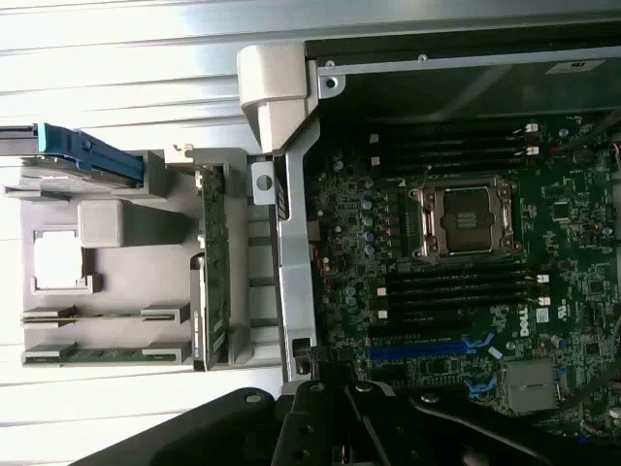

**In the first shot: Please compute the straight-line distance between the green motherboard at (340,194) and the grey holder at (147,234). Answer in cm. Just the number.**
17.0

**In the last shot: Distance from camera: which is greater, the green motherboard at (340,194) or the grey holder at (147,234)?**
green motherboard

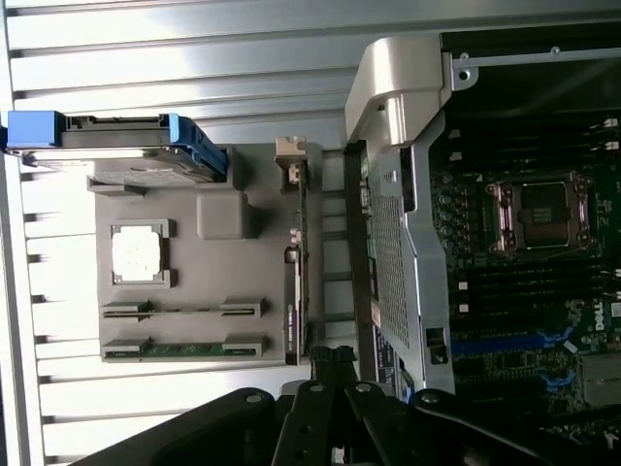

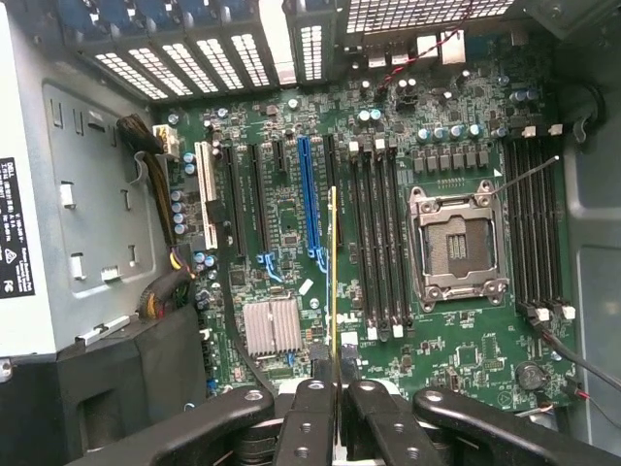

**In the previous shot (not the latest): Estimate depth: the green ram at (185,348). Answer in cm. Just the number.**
35.4

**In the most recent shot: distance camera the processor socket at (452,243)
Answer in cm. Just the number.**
31.0

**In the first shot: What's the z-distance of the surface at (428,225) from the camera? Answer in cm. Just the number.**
35.0

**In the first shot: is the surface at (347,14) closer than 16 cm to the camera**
No.

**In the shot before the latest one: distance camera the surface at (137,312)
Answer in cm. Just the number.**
34.1

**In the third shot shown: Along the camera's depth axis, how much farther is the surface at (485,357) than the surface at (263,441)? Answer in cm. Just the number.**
22.1

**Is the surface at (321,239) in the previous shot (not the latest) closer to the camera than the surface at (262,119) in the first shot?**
No.

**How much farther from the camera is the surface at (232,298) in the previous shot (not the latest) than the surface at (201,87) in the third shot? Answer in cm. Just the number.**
7.4

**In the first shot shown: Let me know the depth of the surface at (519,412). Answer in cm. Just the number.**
35.8

